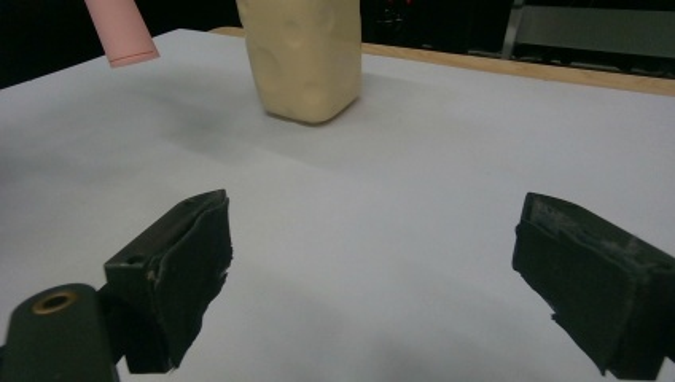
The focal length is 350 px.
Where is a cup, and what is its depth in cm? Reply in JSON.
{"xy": [308, 54], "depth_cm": 26.7}
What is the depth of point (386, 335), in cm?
16.4
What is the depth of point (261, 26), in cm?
27.1
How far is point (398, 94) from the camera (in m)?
0.35
